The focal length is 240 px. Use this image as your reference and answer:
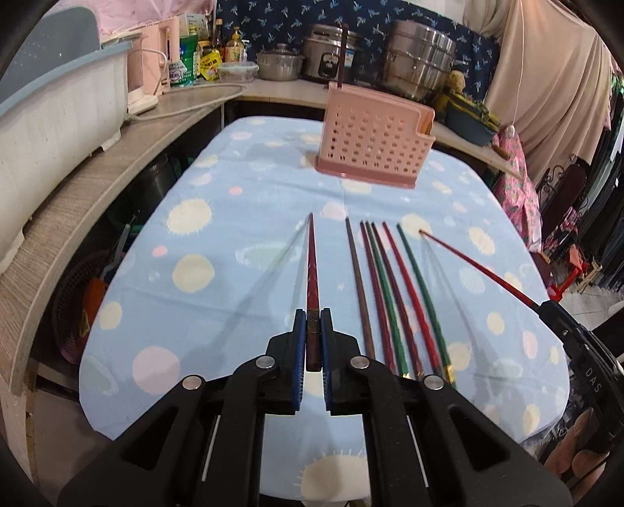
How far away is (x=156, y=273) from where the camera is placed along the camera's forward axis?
219 millimetres

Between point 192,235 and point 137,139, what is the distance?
228 millimetres

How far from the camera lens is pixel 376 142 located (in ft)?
1.095

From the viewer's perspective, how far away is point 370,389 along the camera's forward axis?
6.0cm

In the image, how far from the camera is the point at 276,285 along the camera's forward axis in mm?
236

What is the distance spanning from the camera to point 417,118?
0.296m

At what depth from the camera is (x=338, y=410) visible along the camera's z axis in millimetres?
60

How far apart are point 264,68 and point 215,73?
0.673 feet

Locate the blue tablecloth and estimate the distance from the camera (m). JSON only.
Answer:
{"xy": [218, 203], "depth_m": 0.300}

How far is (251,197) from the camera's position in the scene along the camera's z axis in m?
0.315

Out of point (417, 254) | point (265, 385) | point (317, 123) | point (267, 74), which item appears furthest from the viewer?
point (267, 74)

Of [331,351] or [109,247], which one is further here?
[109,247]

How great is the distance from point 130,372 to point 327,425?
179 millimetres

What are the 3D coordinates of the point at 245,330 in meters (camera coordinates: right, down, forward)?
(-0.061, 0.070, 0.201)

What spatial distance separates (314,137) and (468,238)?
1.204ft

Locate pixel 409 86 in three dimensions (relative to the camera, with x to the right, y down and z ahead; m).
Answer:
(0.352, -0.608, 0.669)

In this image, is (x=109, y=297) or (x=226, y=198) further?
(x=226, y=198)

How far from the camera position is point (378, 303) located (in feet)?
0.779
